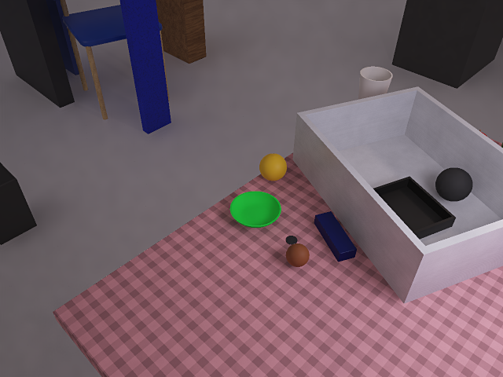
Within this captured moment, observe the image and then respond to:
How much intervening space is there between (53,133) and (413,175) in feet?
6.829

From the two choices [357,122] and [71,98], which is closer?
[357,122]

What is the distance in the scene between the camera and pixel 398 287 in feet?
2.357

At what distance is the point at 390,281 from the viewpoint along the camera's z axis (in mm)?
739

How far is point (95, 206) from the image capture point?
2.027 meters

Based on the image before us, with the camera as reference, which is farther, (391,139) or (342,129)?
(391,139)

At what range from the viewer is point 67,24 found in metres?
2.411

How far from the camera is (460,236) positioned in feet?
2.181

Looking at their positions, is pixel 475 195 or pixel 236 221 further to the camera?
pixel 475 195

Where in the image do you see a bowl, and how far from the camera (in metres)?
(255, 209), 0.868 metres

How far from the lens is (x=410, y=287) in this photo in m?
0.688

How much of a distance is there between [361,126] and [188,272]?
50.2 centimetres

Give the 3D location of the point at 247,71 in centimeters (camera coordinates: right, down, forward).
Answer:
(-2.4, -77.8, 300.6)

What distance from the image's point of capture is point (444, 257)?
2.189 feet

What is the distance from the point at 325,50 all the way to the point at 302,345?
9.567 feet

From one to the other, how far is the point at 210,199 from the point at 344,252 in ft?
4.420

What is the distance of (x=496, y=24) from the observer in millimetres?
2825

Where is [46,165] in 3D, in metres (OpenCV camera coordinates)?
(-1.017, -0.115, 2.241)
